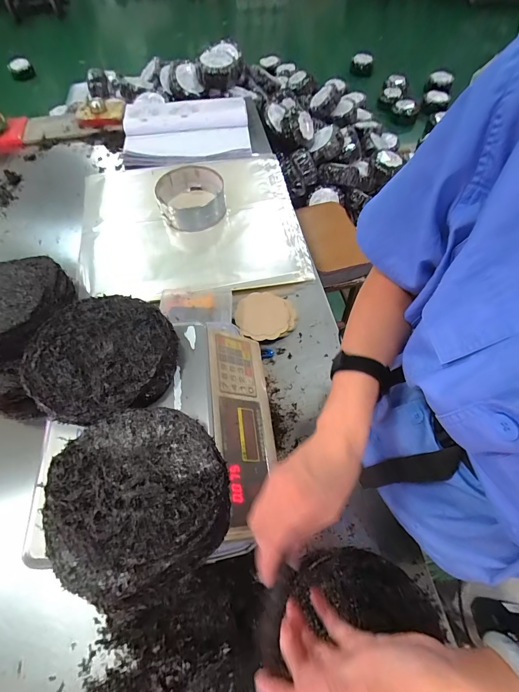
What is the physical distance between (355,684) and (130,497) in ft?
0.865

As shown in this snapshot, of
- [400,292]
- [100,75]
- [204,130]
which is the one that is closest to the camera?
[400,292]

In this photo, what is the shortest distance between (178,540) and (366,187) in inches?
78.74

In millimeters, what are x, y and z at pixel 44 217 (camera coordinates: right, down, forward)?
(-774, -462, 1202)

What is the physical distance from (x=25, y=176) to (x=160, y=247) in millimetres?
671

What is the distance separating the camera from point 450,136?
254 millimetres

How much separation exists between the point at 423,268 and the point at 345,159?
1.876 m

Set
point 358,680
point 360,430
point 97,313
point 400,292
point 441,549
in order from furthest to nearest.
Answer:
point 97,313 → point 441,549 → point 400,292 → point 360,430 → point 358,680

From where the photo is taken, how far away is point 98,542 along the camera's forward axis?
0.353 meters

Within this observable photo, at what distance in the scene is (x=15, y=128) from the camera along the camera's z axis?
1322 mm

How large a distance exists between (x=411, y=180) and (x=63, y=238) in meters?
1.222

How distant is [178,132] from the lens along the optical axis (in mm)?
1329

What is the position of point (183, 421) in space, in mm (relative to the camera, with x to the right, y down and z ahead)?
(-100, 99, 437)

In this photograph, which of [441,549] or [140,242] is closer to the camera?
[441,549]

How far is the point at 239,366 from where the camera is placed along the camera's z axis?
58.6 cm

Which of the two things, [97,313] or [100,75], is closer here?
[97,313]

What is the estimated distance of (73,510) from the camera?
1.208 feet

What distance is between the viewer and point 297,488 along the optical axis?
303 millimetres

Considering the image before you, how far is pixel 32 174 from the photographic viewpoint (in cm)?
126.7

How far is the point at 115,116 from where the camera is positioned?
1.365m

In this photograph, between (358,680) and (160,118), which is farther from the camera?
(160,118)

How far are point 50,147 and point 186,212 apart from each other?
2.628ft

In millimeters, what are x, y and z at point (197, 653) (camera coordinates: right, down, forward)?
(-103, 507, 552)
